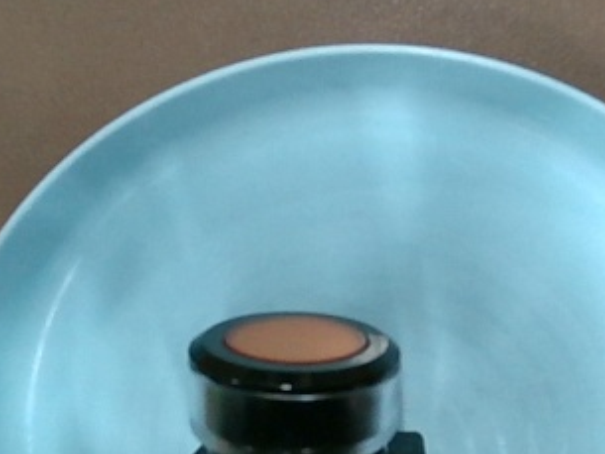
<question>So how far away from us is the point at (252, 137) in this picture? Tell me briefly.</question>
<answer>Somewhere near 6.4in.</answer>
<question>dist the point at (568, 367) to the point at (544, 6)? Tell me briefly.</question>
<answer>Estimated: 3.1in.</answer>
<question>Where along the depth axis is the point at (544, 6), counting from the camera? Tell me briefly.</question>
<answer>6.3in from the camera.</answer>
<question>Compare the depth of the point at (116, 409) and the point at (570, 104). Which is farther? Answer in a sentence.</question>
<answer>It would be the point at (116, 409).</answer>
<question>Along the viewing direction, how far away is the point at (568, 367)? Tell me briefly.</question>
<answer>Around 6.5in.</answer>
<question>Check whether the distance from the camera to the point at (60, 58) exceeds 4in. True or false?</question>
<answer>True</answer>
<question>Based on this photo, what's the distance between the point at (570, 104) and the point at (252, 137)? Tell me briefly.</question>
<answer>Approximately 2.6in.</answer>
